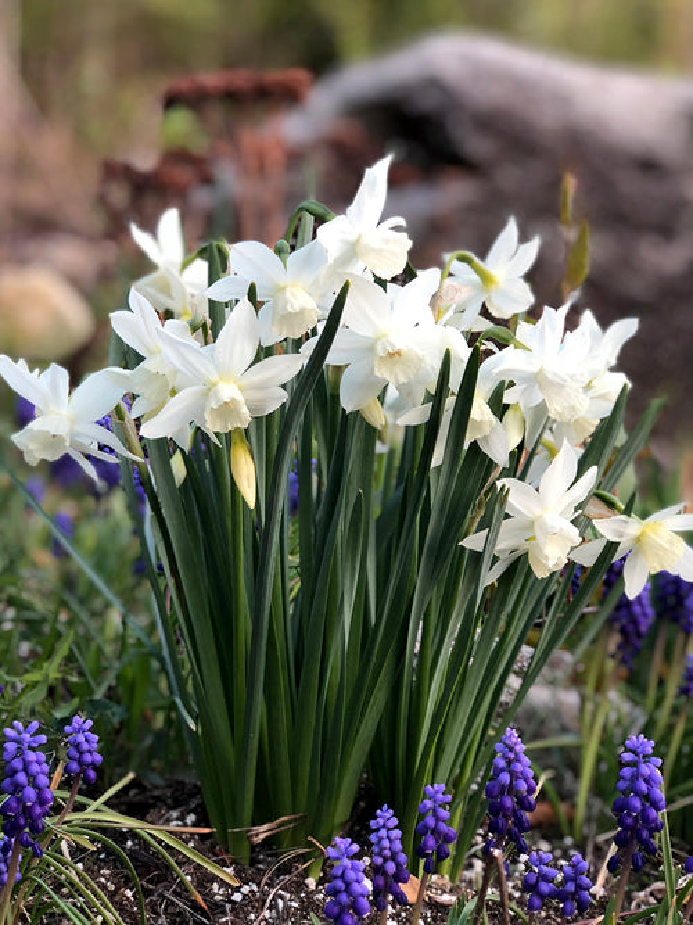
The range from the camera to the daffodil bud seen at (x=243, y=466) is 54.7 centimetres.
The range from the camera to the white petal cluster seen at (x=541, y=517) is 56.4 centimetres.
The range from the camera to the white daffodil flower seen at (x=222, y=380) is 54.1 centimetres.
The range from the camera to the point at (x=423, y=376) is 55.6 centimetres.
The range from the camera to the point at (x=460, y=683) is 62.8 centimetres.
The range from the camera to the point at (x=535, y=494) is 56.4 centimetres.
